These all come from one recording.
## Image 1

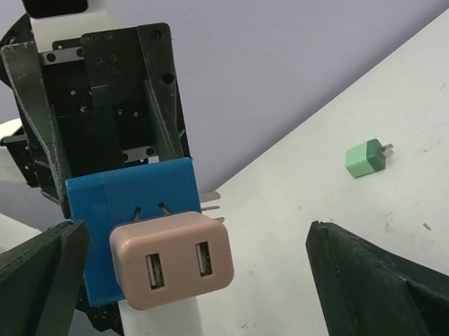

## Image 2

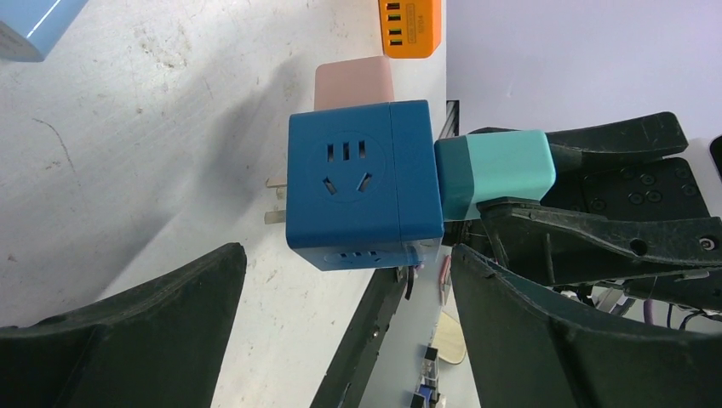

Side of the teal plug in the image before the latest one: right.
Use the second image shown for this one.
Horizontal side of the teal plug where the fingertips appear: left
